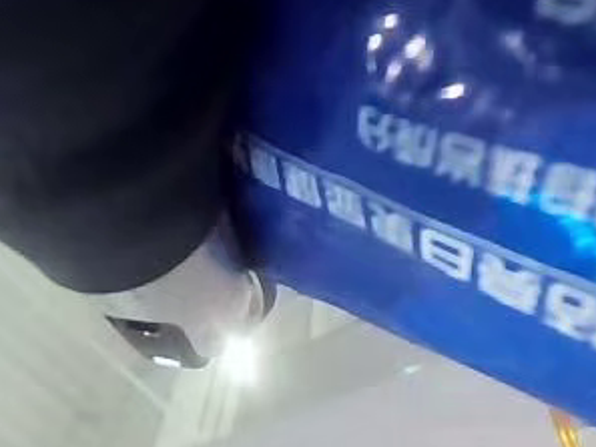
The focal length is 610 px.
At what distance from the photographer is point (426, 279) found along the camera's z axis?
77mm

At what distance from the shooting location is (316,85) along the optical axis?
72 millimetres

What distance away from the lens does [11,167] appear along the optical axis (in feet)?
0.20

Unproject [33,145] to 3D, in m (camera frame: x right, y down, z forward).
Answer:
(-0.027, -0.008, 0.060)

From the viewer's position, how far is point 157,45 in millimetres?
58

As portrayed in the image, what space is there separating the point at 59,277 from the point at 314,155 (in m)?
0.04

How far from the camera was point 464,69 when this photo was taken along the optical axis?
6.4 centimetres

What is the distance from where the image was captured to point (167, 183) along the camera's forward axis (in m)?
0.07

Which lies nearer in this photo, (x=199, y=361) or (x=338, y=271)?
(x=338, y=271)

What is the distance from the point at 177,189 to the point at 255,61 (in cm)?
1.8

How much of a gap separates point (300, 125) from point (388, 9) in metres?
0.02

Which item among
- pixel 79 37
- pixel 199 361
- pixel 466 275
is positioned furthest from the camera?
pixel 199 361

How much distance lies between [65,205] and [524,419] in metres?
0.69

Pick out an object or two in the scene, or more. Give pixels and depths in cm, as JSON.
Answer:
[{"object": "tube", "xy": [570, 127], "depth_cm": 6.1}]

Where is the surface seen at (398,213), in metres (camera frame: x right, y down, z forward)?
(0.012, -0.001, 0.074)

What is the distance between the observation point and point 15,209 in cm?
6.5

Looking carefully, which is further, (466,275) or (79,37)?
(466,275)

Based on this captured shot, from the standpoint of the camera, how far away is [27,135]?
58 mm
